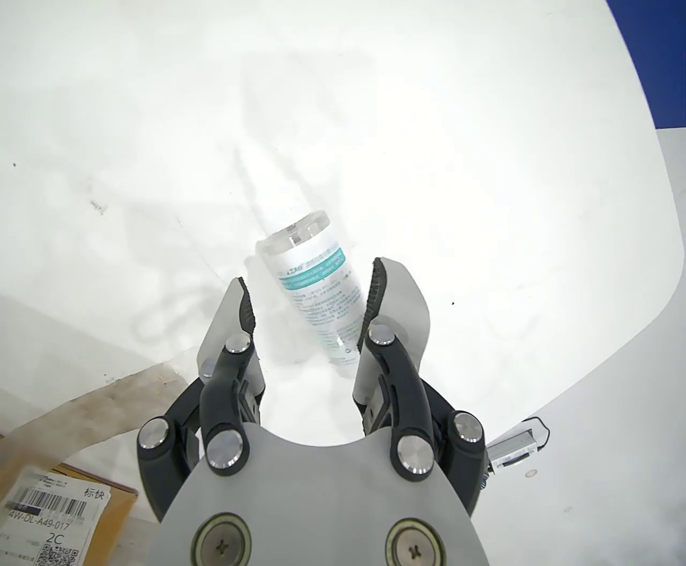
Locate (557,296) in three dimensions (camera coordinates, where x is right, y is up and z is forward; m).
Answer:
(0.178, -0.016, 0.182)

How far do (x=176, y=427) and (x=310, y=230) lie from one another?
0.084 meters

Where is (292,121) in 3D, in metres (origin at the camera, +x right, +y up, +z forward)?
(-0.018, 0.082, 0.135)

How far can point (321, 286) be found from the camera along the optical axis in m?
0.125

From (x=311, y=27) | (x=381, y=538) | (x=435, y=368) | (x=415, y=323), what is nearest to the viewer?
(x=381, y=538)

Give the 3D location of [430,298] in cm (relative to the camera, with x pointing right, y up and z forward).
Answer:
(7.2, -1.6, 17.6)

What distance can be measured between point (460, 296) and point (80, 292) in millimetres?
250

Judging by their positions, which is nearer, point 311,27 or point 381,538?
point 381,538

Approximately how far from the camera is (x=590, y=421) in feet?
3.727

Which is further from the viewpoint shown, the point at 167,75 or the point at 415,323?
the point at 167,75

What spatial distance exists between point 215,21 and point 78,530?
1.172 ft

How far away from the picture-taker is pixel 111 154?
13.5cm

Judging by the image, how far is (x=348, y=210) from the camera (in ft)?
0.502

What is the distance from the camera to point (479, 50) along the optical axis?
0.418 ft

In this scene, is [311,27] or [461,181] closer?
[311,27]

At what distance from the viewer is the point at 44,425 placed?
194 millimetres

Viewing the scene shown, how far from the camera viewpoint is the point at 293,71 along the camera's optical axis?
0.418 feet

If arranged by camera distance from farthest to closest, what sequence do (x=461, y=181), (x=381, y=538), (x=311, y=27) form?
(x=461, y=181), (x=311, y=27), (x=381, y=538)

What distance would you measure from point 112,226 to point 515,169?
24.5 centimetres

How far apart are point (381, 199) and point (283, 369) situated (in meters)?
0.136

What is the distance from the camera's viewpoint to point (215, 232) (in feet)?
0.501

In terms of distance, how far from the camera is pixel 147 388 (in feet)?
0.615

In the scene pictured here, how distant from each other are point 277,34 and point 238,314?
0.452 ft
